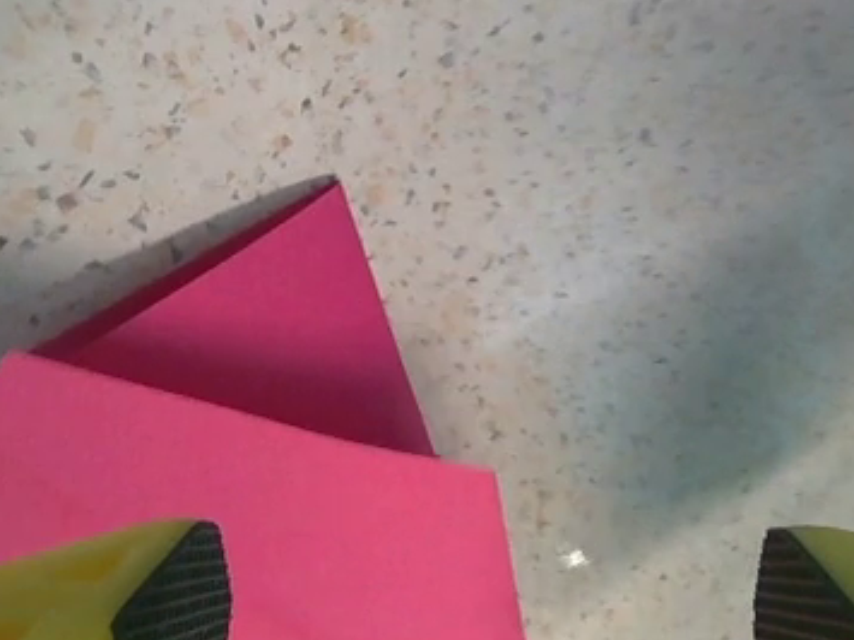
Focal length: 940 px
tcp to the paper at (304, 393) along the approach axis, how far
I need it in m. About 0.084 meters.
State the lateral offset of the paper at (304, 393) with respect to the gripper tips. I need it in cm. 3.8 centimeters to the left.
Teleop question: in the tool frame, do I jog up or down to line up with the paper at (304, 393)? Down.
